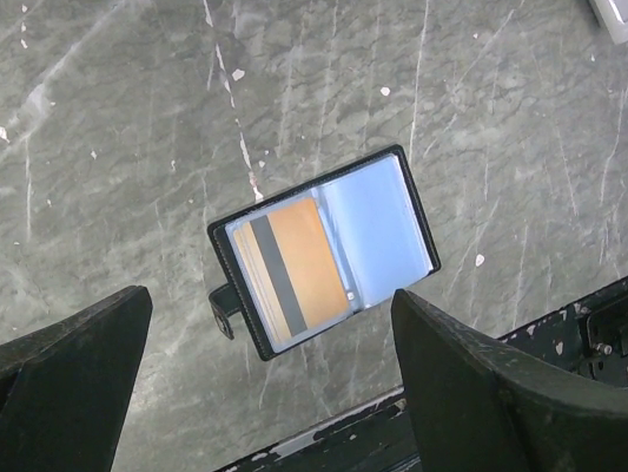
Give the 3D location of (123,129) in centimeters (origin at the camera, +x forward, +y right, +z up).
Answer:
(27.7, -11.7, 6.6)

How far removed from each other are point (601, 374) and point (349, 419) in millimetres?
266

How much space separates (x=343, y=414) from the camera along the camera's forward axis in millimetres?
351

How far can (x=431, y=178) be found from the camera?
1.212ft

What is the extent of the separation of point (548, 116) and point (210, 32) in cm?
29.8

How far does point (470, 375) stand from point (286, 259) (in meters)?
0.231

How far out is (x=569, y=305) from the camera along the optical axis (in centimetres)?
43.9

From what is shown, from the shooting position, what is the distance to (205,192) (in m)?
0.300

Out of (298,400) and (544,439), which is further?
(298,400)

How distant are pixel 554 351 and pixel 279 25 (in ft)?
1.212

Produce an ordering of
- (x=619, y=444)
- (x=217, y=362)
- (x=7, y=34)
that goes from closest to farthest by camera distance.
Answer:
(x=619, y=444) < (x=7, y=34) < (x=217, y=362)

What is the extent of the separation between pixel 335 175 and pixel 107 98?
0.157 metres

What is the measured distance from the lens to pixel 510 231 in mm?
405

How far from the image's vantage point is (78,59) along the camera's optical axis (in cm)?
26.5

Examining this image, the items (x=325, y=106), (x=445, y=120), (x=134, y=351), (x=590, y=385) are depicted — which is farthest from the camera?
(x=445, y=120)

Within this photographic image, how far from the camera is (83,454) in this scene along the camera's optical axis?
10.1 centimetres

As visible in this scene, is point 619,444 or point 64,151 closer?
point 619,444

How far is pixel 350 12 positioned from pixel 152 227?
8.12 inches

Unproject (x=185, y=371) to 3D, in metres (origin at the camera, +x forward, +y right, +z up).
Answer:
(0.301, -0.085, -0.090)

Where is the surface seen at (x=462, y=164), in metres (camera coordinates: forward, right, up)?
(0.381, 0.120, 0.058)

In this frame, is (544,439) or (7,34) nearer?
(544,439)

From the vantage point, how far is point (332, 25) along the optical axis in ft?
1.079

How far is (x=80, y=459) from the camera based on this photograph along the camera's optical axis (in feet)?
0.328
